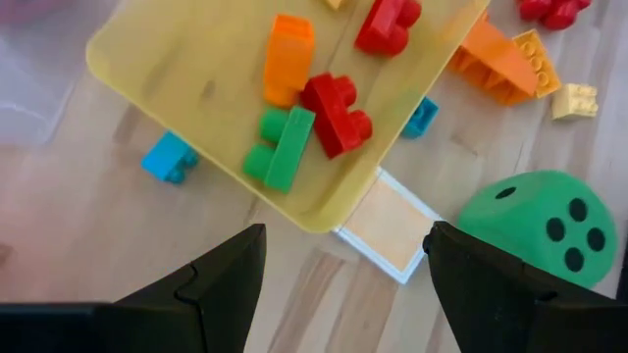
Q1. Suppose a robot must pull the yellow tray at 178,49, not push it, so it ends up further off-centre in the image. Which side of the yellow tray at 178,49 should the gripper hold, left or right?
A1. left

Q2. When swapping the teal block at 171,157 and the small green block at 271,165, which object travels toward the right of the frame: the small green block at 271,165 or the teal block at 171,157?
A2. the teal block

Q3. Which image direction, left or right, takes a centred tool away from the yellow tray at 178,49?
A3. right

Q4. Picture this frame reflected across its vertical center line. On which side of the small green block at 271,165, right or left, does the teal block at 171,157 land?
A4. right

